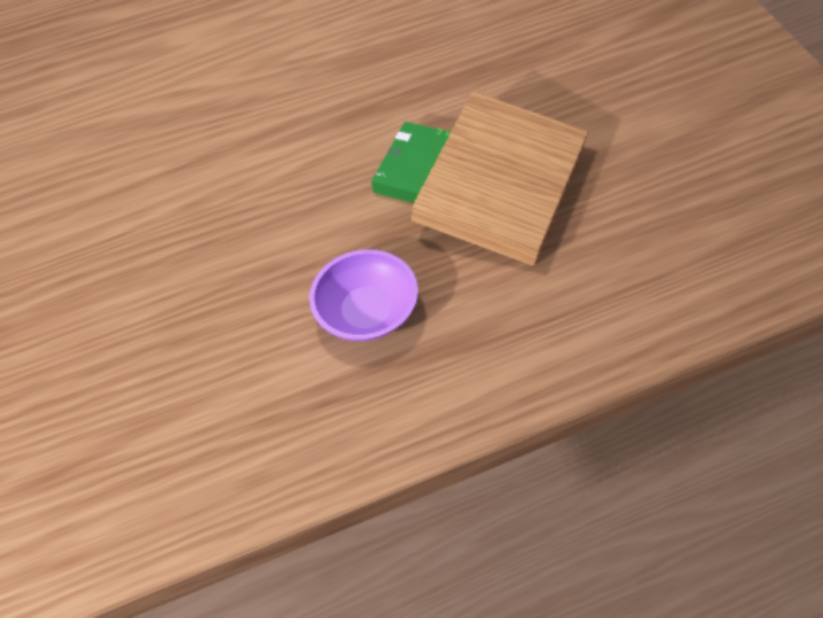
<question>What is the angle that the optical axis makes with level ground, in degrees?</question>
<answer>55°</answer>
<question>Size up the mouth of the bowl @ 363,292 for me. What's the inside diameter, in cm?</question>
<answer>7.9 cm</answer>
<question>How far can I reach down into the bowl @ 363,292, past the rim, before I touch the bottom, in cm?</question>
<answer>2.0 cm</answer>
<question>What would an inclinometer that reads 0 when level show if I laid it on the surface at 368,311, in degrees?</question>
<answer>0°</answer>
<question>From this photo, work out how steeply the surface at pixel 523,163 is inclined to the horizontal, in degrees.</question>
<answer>9°</answer>
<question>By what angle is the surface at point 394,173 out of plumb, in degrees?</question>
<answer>90°</answer>
